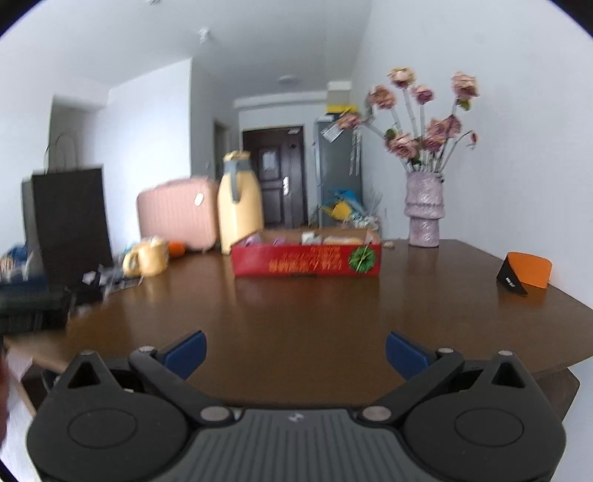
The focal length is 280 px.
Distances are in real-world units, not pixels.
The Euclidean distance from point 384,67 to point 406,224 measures 123 cm.
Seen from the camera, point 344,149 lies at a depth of 308 cm.
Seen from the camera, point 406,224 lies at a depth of 162 cm.
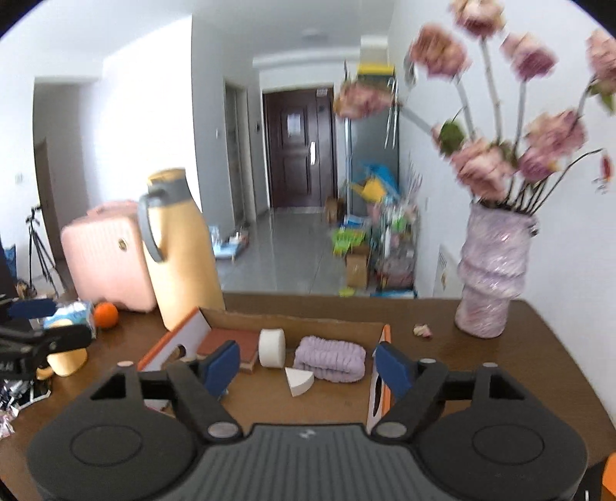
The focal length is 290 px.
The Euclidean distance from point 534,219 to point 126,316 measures 84 cm.
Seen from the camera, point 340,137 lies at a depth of 407 cm.
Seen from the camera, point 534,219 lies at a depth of 34 cm.
